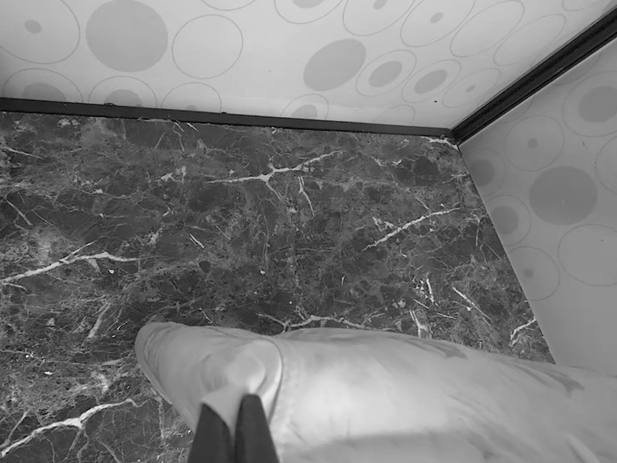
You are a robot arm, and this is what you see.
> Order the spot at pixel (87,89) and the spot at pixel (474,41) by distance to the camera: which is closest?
the spot at pixel (87,89)
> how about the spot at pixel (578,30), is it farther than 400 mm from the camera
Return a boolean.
true
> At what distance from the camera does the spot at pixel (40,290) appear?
347 mm
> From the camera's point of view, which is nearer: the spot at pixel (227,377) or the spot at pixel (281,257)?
the spot at pixel (227,377)
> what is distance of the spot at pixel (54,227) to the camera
375 mm
